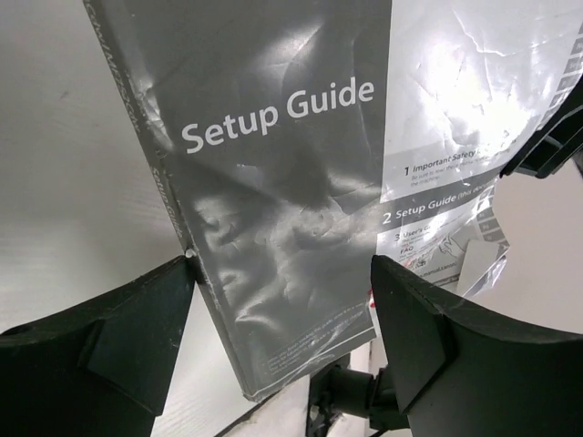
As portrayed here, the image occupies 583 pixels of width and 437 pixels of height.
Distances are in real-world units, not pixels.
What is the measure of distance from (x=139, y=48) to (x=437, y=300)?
0.098 metres

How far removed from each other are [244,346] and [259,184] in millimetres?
78

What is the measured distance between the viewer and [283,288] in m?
0.156

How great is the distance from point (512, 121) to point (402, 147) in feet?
0.192

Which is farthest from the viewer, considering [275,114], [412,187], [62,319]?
[412,187]

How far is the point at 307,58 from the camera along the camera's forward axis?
0.351 ft

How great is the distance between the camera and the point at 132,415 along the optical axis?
94mm

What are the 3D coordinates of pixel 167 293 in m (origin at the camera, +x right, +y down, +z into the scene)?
(-0.042, 0.023, 0.119)

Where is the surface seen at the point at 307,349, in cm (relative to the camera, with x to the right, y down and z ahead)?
(0.7, 6.6, 18.8)

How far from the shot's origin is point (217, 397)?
0.924 ft

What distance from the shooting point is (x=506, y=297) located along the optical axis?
2.460 ft

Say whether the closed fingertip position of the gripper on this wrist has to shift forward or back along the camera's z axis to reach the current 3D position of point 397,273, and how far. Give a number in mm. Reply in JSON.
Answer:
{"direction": "back", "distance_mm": 34}

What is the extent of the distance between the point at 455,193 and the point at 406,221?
2.9 cm

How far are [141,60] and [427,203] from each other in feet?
0.442

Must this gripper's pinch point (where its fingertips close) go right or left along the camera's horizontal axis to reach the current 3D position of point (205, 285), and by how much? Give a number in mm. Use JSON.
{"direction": "left", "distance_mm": 28}

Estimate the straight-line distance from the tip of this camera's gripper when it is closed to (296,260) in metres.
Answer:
0.007

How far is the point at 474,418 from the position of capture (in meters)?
0.069

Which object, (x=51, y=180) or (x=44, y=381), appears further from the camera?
(x=51, y=180)

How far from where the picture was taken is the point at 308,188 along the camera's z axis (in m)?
0.135

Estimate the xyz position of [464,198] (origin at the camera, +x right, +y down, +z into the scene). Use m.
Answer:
(0.088, -0.013, 0.183)

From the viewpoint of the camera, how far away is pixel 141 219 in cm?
20.3

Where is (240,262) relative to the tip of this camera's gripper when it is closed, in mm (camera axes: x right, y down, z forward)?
(-15, -1, -14)

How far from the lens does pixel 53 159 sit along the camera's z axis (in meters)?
0.156

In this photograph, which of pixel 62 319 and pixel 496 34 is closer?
pixel 62 319

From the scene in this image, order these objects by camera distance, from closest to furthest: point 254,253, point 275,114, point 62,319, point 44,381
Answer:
point 44,381 < point 62,319 < point 275,114 < point 254,253

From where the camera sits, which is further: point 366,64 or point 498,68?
point 498,68

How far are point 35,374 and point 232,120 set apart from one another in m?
0.078
